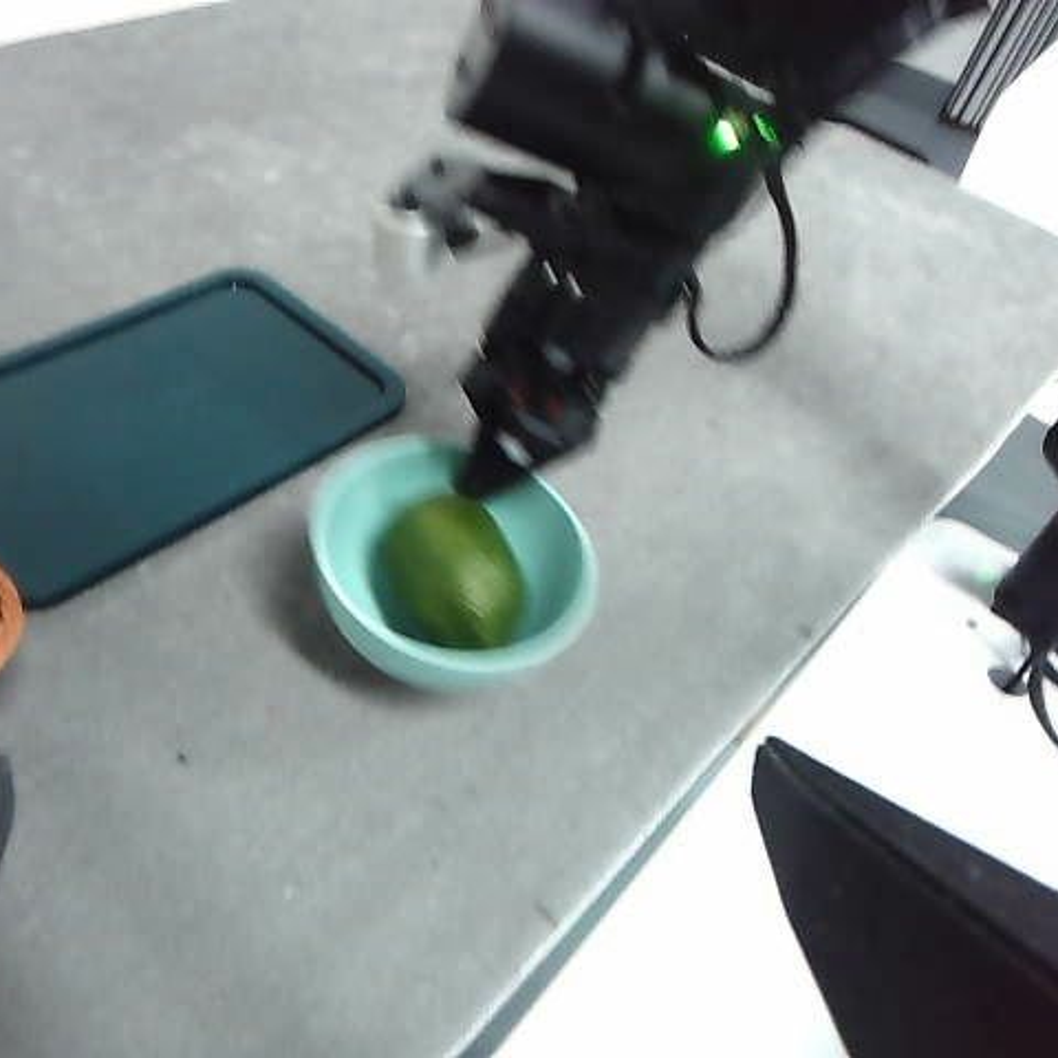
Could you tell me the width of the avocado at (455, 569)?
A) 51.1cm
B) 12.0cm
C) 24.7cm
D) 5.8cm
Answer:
D) 5.8cm
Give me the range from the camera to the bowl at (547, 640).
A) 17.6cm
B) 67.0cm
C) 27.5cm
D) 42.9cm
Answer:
D) 42.9cm
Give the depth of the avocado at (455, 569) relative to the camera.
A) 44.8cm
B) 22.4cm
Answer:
A) 44.8cm
